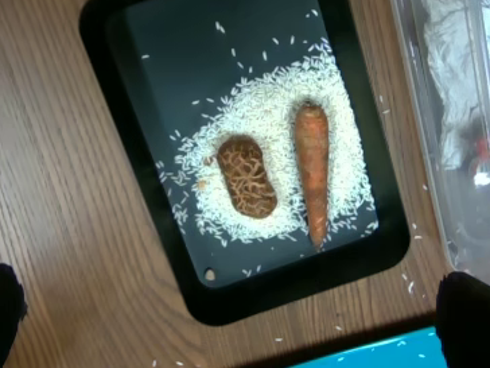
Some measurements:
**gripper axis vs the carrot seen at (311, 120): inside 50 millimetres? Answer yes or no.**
No

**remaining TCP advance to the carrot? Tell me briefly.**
Looks like 235 millimetres.

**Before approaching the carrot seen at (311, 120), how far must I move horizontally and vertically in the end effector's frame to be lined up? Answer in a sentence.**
It's 62 millimetres to the right and 65 millimetres down in the gripper's frame.

